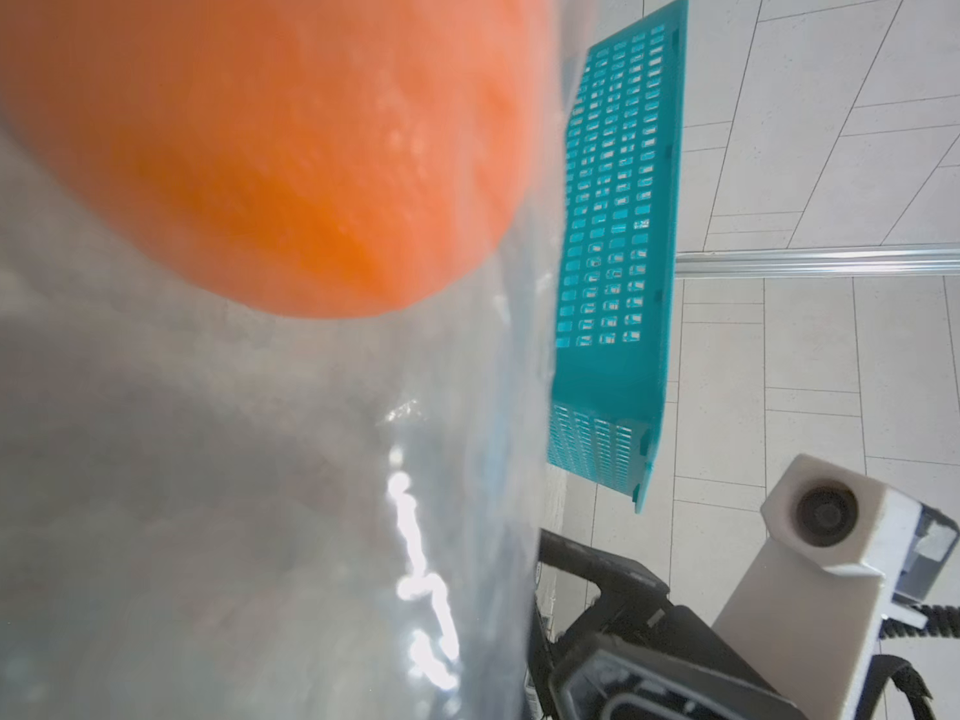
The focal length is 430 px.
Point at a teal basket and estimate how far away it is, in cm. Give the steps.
Position in the image: (616, 272)
Endpoints: (563, 249), (674, 256)
Apparent span = sqrt((674 - 563)**2 + (256 - 249)**2) = 111 px
Real span ~ 7.0 cm
Depth = focal length * real span / apparent span = 430 * 7.0 / 111 = 27.1 cm
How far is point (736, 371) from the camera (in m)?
0.738
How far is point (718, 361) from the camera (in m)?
0.752
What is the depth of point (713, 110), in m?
0.569
